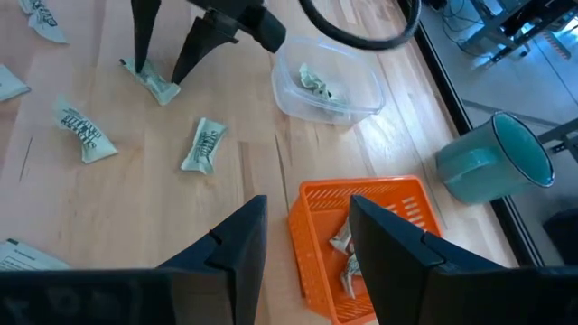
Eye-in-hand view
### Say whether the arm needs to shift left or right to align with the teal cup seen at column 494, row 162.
right

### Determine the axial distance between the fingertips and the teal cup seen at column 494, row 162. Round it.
0.24 metres

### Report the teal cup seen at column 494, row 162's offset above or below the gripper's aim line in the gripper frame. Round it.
down by 0.07 metres

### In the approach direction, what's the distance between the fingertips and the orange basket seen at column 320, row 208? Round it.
0.17 metres

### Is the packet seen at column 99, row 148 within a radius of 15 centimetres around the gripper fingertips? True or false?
false

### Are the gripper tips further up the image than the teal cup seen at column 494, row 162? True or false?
false

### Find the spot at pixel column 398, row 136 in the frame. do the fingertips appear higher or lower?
lower

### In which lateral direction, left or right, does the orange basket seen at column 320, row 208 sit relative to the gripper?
right

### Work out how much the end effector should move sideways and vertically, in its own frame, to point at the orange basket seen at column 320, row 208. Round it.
right by 0.02 metres, down by 0.10 metres

